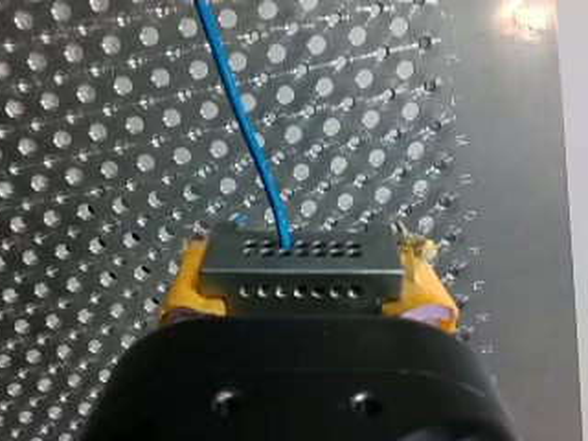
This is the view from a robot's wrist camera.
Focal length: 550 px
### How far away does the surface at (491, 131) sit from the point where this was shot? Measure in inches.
11.0 in.

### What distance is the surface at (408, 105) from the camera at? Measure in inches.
11.0 in.

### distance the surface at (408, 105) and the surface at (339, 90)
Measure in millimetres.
36 mm.

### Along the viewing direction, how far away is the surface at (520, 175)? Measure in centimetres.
28.5 cm.

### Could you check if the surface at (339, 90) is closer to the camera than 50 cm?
Yes.

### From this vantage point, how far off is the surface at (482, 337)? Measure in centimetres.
31.2 cm.

